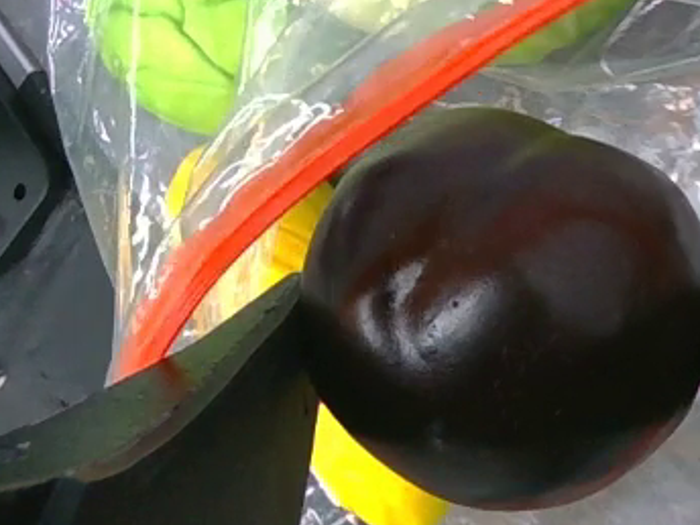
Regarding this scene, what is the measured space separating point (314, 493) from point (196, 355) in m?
0.16

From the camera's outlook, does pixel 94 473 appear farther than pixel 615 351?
No

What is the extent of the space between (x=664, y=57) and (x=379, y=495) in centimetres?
11.9

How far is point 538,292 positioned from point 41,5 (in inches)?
11.44

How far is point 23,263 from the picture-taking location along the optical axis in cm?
33.8

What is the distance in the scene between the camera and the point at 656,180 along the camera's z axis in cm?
12.4

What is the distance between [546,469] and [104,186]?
0.708ft

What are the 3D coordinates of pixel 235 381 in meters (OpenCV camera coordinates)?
(-0.012, 0.013, 0.104)

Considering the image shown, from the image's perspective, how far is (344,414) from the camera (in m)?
0.13

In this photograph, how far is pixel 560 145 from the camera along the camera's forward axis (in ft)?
0.41

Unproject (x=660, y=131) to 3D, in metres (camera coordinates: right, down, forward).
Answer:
(0.072, -0.030, 0.194)

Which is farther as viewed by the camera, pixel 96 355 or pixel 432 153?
pixel 96 355

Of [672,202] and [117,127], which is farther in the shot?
[117,127]

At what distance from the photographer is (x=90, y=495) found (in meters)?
0.07

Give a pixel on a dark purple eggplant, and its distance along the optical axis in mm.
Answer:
[509,292], 114 mm

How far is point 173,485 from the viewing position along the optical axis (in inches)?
3.46

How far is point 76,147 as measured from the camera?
0.32 metres

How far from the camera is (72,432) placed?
0.297ft
